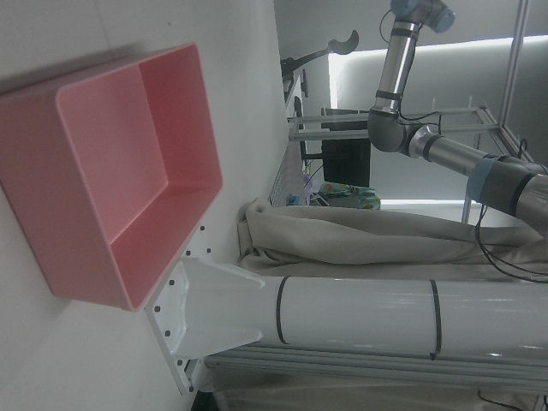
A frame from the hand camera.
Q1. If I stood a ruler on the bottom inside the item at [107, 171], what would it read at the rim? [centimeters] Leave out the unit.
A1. 9.9

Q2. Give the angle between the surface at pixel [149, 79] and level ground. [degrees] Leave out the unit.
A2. 89

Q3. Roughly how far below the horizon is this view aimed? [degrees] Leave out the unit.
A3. 13

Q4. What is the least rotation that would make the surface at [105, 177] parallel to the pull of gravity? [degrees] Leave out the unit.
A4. 90

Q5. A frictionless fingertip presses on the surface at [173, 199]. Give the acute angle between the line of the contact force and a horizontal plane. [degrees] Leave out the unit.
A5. 2

